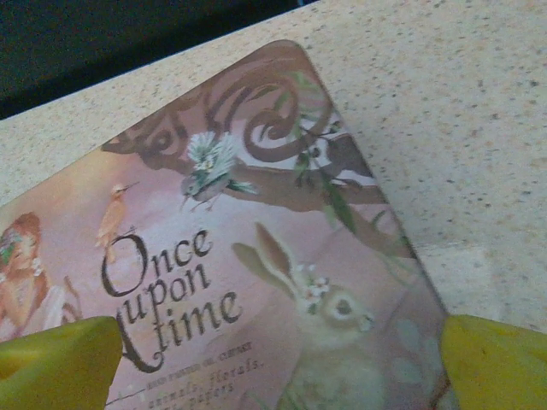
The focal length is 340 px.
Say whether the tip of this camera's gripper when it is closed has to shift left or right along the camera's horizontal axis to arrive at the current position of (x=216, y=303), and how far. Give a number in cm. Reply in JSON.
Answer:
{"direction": "left", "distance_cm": 2.3}

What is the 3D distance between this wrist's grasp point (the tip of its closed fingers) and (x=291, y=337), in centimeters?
2.0

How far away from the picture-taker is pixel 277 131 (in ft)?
0.45

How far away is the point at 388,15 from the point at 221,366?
24.8cm

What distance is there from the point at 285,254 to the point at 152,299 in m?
0.06

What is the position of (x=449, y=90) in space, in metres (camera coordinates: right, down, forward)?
(0.107, -0.072, 0.204)

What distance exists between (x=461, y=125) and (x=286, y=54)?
0.12 metres

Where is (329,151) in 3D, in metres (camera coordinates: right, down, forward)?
(0.021, -0.021, 0.126)

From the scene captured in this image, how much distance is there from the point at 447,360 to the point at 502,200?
0.12 metres

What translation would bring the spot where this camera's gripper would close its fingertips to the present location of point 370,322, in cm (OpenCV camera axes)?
(2.8, 0.1, 1.1)

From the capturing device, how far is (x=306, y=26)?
0.853 ft

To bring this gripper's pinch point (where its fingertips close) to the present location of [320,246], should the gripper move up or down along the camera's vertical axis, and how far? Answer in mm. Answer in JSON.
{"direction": "up", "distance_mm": 21}

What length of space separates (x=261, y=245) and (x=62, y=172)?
0.13 metres

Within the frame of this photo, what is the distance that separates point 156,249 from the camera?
0.14 meters

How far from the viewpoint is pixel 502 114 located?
18.9cm

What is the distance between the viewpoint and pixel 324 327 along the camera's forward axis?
108 mm

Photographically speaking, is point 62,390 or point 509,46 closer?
point 62,390

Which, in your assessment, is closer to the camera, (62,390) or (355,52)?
(62,390)

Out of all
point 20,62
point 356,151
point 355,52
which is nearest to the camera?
point 356,151

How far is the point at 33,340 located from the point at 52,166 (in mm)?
300

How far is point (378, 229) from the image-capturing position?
0.11 meters

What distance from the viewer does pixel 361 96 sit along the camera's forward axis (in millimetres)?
224

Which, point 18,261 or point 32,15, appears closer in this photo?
point 18,261

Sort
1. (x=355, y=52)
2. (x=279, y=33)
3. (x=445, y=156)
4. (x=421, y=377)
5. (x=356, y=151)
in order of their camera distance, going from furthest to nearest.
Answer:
(x=279, y=33) > (x=355, y=52) > (x=445, y=156) > (x=356, y=151) > (x=421, y=377)

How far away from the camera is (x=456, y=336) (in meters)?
0.09

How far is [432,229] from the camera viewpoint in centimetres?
18.4

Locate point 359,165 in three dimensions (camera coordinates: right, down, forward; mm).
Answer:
(30, -16, 120)
